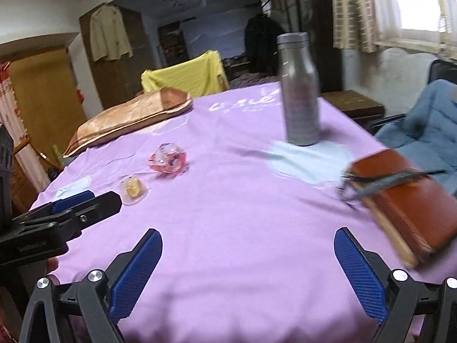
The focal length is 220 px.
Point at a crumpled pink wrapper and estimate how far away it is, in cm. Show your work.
Pixel: (169, 158)
Edge pixels: (159, 173), (181, 147)
Apparent size = sqrt((181 - 159)**2 + (173 - 147)**2) = 34 px
Actual size ~ 6.5 cm
Distance = focal length * actual size / apparent size = 220 * 6.5 / 34 = 42.1 cm
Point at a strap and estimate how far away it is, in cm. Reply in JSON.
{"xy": [389, 183], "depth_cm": 19.5}
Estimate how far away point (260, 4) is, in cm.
368.2
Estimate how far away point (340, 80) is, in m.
1.731
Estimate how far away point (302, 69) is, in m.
0.338
